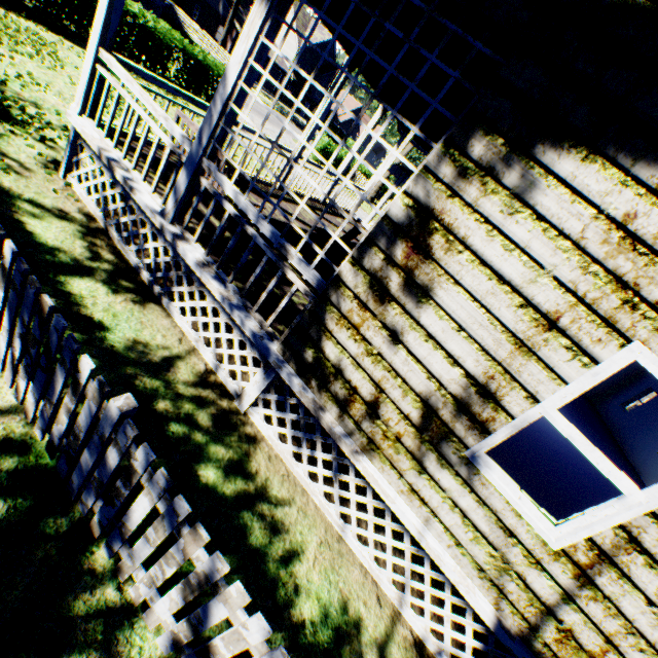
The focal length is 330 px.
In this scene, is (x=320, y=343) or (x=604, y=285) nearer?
(x=604, y=285)

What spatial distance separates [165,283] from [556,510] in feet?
24.8

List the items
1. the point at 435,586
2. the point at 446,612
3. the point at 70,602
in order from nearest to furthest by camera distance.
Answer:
the point at 70,602 < the point at 446,612 < the point at 435,586

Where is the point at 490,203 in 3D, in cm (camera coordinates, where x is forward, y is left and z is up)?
(264, -130, 101)

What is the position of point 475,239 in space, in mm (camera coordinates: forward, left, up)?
(2730, -1216, 747)

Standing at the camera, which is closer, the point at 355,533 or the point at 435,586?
the point at 355,533

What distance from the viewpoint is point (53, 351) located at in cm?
239

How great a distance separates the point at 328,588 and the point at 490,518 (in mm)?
1835

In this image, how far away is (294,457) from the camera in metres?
4.39

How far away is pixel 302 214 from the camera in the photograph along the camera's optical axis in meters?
9.16

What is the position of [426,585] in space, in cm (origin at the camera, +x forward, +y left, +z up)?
(359, -106, -280)

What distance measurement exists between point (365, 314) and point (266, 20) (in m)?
3.15

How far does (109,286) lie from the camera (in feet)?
14.7

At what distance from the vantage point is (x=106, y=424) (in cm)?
221

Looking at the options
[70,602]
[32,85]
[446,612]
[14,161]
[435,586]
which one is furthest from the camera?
[32,85]

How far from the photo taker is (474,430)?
9.80ft

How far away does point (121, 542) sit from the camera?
2.38 m

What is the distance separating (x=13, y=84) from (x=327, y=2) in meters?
7.46

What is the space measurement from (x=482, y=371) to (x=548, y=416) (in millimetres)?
612

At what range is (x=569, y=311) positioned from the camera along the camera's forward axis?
98.9 inches

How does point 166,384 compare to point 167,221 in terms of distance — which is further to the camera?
point 167,221

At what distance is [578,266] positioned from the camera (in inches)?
96.1

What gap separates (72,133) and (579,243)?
6.87 metres
